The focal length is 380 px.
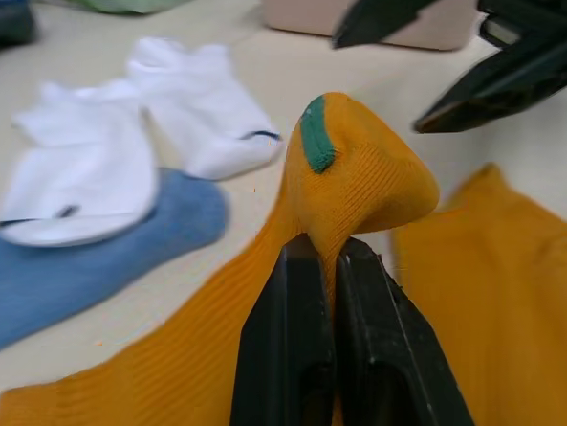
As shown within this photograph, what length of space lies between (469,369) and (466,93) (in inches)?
3.82

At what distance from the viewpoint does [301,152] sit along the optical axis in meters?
0.10

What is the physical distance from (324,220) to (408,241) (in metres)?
0.10

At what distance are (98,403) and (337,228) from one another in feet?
0.36

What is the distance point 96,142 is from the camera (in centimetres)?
24.6

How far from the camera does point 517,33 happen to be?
0.16 m

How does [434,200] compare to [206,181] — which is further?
[206,181]

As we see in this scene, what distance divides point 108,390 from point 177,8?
498 millimetres

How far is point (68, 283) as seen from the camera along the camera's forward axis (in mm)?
167

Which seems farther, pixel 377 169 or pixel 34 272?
pixel 34 272

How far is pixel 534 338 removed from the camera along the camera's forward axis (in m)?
0.14

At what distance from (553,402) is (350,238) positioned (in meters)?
0.10

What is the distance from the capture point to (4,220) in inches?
7.25

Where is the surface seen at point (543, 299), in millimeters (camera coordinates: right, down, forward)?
(102, 34, 146)

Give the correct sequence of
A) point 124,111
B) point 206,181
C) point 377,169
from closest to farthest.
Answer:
1. point 377,169
2. point 206,181
3. point 124,111

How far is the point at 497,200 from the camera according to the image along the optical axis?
184 millimetres

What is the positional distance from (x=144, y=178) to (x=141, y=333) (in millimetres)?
89

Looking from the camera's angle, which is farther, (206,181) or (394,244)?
(206,181)

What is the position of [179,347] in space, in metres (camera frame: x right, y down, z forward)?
(-0.040, 0.051, 0.146)

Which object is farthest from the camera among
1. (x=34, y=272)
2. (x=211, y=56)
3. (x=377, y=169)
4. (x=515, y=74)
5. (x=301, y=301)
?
(x=211, y=56)

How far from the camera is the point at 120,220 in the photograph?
185 mm

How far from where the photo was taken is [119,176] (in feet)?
0.69

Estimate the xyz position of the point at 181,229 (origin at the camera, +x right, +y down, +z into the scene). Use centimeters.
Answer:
(-5.1, 0.8, 18.7)
